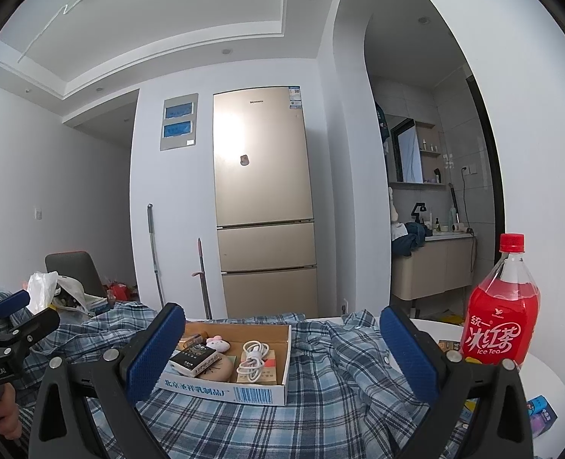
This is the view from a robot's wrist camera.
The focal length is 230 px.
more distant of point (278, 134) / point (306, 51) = point (306, 51)
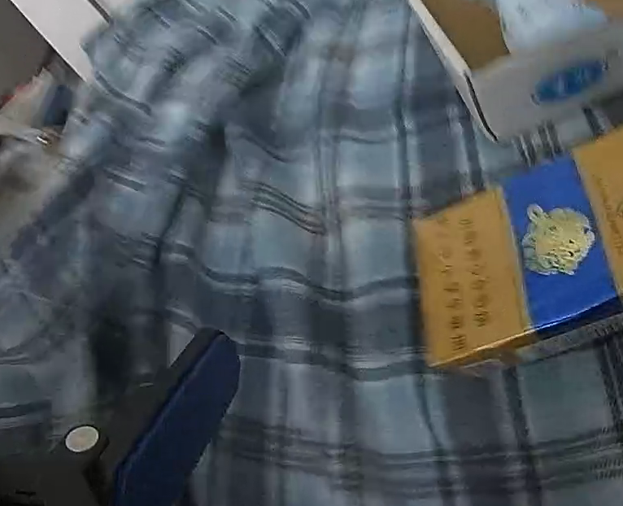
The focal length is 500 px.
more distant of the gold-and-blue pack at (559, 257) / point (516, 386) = point (516, 386)
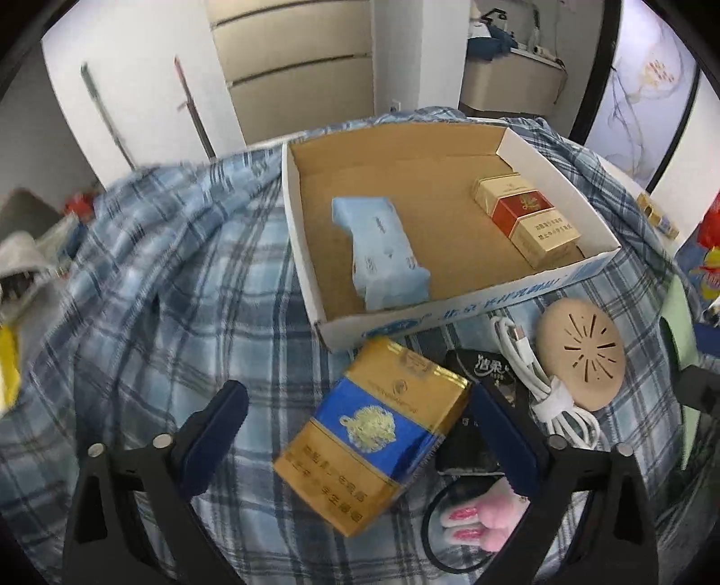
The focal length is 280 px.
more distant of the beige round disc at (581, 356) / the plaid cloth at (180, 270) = plaid cloth
